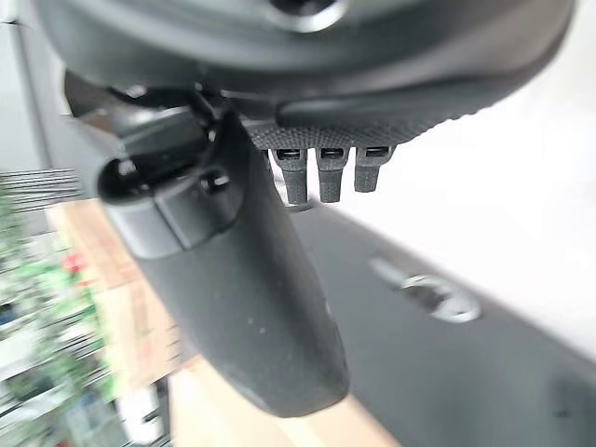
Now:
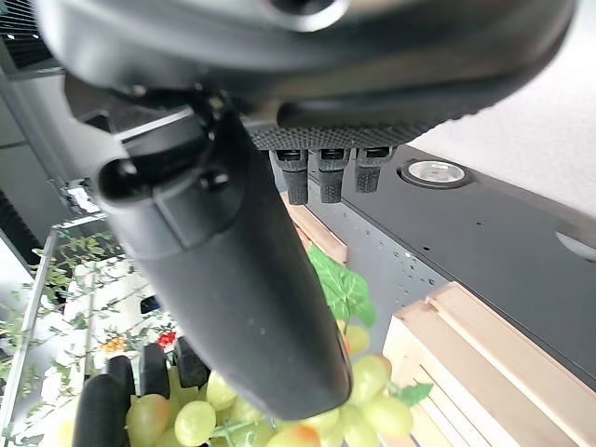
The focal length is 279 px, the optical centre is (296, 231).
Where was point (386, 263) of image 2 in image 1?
hidden
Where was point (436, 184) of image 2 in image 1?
hidden
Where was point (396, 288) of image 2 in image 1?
hidden
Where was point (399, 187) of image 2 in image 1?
hidden
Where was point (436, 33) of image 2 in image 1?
on the gripper
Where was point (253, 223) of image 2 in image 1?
on the gripper
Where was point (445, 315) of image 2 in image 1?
hidden
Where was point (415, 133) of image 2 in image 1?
on the gripper
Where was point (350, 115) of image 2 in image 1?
on the gripper
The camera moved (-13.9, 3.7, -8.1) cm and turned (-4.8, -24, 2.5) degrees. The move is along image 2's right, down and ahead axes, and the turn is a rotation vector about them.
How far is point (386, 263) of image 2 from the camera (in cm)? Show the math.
In image 1: hidden, so can't triangulate
Depth by eye ≈ 66.0 cm
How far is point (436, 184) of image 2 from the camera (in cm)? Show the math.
In image 1: hidden, so can't triangulate
Depth by eye ≈ 70.6 cm
